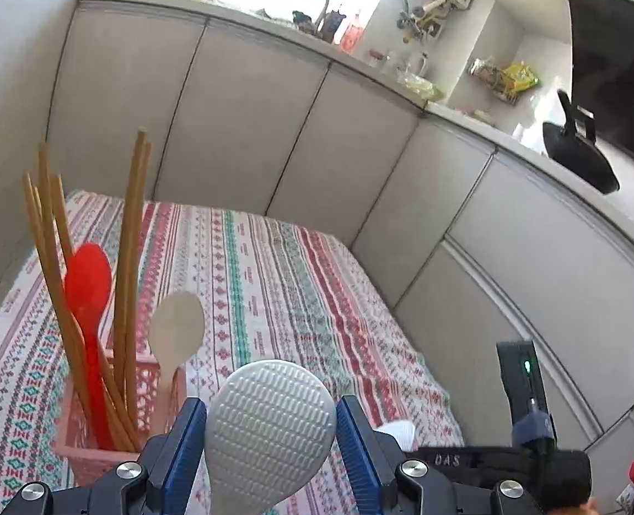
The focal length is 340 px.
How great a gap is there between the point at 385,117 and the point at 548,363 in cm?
94.2

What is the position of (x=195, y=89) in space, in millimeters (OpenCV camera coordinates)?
(-339, -523, 891)

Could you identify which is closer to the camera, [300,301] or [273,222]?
[300,301]

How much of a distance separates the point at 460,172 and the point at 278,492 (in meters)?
1.083

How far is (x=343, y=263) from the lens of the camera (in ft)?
2.302

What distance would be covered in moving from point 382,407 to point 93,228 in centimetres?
49.6

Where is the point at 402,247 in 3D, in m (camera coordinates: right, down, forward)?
(0.303, -0.041, 1.185)

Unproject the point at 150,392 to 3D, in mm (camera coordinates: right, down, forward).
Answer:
(-119, 94, 208)

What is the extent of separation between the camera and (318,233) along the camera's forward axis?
2.508ft

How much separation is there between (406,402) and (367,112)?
99.8 cm

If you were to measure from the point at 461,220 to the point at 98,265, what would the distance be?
39.54 inches

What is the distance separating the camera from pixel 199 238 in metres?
0.546

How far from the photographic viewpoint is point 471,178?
0.961 metres

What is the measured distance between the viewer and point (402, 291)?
45.13 inches

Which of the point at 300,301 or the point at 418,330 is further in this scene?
the point at 418,330

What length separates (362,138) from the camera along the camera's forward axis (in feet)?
3.850

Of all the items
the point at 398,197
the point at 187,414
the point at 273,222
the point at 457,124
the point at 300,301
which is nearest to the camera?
the point at 187,414

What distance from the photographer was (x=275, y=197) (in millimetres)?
1200

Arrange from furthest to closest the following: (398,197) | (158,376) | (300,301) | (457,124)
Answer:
(398,197), (457,124), (300,301), (158,376)

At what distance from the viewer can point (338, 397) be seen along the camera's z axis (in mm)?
381

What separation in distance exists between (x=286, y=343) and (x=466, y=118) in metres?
0.959

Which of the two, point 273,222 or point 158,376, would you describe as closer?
point 158,376

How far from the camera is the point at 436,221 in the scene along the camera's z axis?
106.2 centimetres
